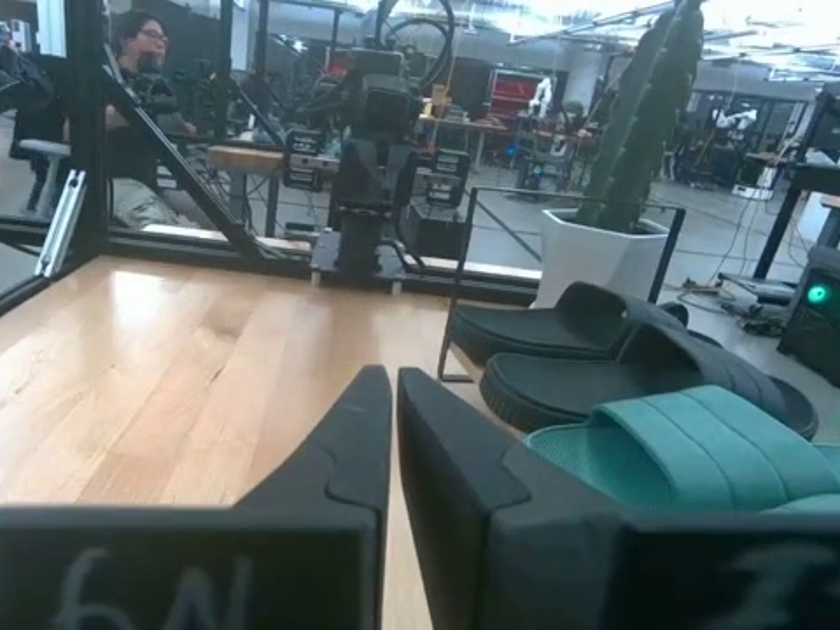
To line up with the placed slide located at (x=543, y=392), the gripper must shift right.
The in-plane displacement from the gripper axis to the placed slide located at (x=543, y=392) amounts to 0.123 m to the right and 0.127 m down.
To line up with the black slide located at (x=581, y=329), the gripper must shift right.
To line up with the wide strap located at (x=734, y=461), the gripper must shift right.
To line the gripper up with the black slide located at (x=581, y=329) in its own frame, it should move 0.196 m to the right and 0.131 m down.
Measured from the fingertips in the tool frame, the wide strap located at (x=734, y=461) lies 0.170 m to the right, 0.100 m down and 0.123 m forward.
